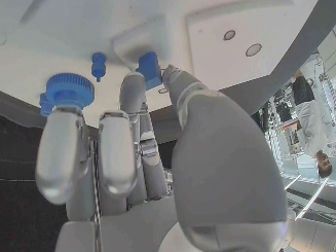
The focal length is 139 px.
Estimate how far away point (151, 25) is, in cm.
10.1
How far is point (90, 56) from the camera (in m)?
0.12
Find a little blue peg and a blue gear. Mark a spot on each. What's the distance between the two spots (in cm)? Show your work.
Little blue peg: at (98, 62), depth ≈ 11.6 cm
Blue gear: at (65, 89), depth ≈ 12.7 cm
Gap across the image ≈ 5.2 cm
Depth gap = 12.7 - 11.6 = 1.1 cm
Total distance = √(gap across the image² + depth gap²) = √(5.2² + 1.1²) = 5.3 cm
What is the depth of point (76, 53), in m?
0.11
